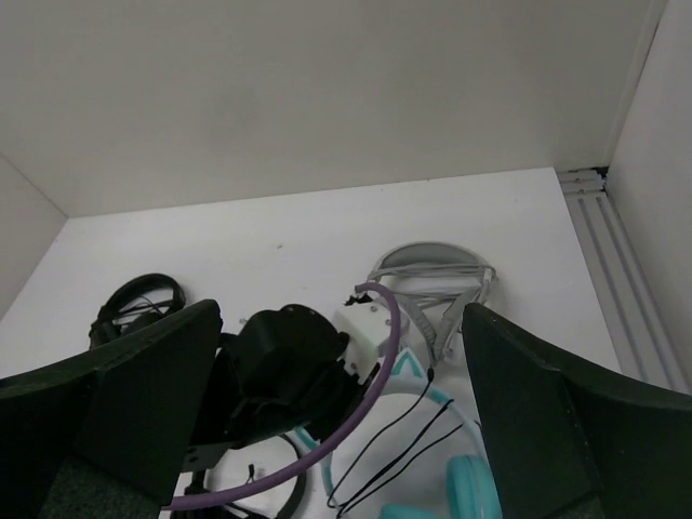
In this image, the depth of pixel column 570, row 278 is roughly 0.648 metres.
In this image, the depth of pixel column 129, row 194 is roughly 0.933 metres.
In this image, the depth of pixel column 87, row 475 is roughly 0.077 metres.
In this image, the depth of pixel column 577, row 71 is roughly 0.648 metres.
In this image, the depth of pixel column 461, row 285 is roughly 0.665 metres.
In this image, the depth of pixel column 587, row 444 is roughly 0.069 metres.
